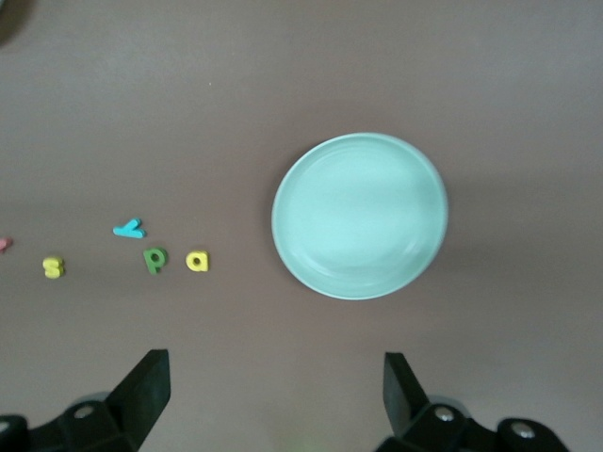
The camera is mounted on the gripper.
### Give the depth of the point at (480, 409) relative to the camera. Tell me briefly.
Somewhere near 0.532 m.

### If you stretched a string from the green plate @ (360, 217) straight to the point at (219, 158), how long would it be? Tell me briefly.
About 0.179 m.

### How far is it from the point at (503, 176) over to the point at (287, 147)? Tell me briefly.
Best guess: 0.257 m.

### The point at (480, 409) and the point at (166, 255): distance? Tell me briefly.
roughly 0.496 m

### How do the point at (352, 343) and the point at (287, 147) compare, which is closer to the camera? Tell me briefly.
The point at (287, 147) is the nearer one.

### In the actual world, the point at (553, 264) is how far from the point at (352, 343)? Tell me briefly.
The distance is about 0.279 m.

